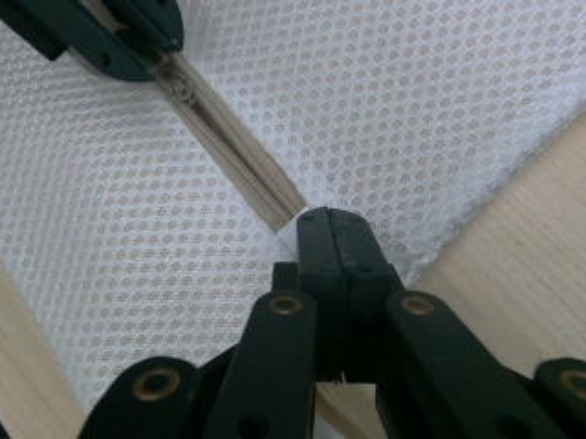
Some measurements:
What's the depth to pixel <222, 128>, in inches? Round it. ~5 inches.
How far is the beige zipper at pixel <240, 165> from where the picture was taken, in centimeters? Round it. ~12 centimeters.
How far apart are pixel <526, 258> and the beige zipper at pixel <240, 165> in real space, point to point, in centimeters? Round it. ~8 centimeters.
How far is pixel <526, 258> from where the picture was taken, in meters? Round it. ~0.11 meters.
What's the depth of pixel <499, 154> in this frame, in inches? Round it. ~4 inches.
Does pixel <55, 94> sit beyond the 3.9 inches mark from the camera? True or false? True.
